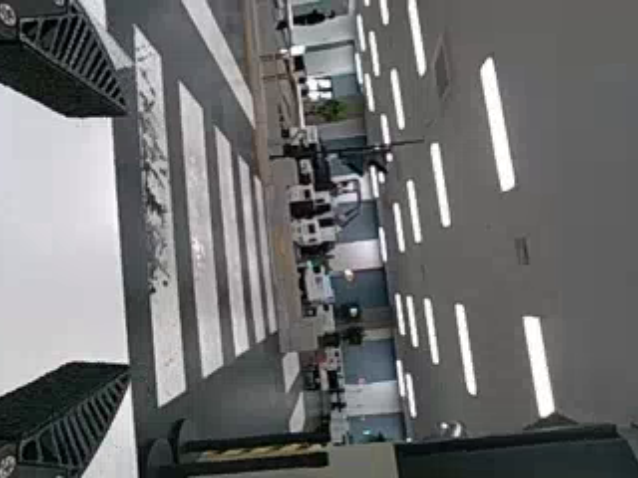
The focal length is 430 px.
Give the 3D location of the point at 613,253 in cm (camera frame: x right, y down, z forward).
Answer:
(178.7, 9.1, 274.9)

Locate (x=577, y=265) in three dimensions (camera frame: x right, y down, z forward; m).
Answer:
(1.817, 0.190, 3.172)

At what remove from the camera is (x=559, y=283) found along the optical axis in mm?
3438

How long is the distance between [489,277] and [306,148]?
519.6 centimetres

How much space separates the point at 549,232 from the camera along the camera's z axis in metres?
3.508

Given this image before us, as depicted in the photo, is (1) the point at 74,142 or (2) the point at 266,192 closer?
(1) the point at 74,142

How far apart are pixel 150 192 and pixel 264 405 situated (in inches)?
129.82

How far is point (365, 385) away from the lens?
13.765 meters

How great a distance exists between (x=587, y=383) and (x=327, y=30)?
12121 millimetres

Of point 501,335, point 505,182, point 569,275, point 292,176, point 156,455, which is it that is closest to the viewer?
point 156,455

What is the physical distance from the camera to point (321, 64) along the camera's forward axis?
1353.4 cm

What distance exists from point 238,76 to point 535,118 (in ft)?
12.291

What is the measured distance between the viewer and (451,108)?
564.1 centimetres

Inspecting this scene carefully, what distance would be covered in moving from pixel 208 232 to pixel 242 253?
1.183 m

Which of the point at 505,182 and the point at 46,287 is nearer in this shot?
the point at 46,287

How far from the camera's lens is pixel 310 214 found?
9.560 meters

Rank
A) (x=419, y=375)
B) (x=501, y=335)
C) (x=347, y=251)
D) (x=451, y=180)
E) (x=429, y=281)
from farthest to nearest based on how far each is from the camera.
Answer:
(x=347, y=251), (x=419, y=375), (x=429, y=281), (x=451, y=180), (x=501, y=335)

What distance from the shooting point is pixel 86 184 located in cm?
54.7

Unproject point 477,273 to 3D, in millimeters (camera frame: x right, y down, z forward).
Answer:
(1922, 426, 5419)

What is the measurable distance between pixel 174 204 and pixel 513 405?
4051 millimetres

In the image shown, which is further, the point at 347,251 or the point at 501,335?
the point at 347,251

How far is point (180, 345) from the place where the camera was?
8.791 feet

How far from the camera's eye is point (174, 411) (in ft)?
8.128
